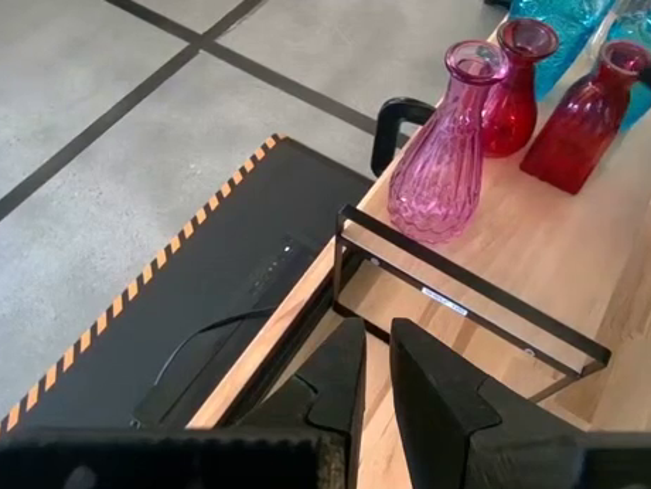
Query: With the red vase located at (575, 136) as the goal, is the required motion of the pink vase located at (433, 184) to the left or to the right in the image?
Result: Right.
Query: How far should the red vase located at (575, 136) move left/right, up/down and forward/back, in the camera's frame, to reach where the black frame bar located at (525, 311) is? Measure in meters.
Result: Left: 0.057 metres, down: 0.125 metres, back: 0.047 metres.
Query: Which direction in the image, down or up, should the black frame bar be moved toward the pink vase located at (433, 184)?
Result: Up.
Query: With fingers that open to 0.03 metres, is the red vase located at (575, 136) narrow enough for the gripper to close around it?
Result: No.
